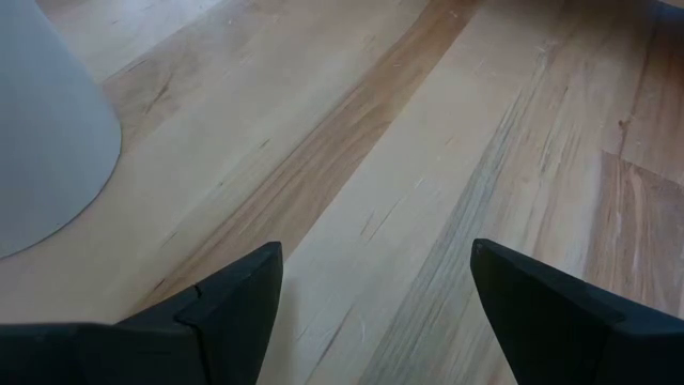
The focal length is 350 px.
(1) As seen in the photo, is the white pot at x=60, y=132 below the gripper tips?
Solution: no
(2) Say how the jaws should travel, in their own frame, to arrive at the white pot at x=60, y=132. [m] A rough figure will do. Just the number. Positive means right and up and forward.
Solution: -0.10, +0.04, +0.02
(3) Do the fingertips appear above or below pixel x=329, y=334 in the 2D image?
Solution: above
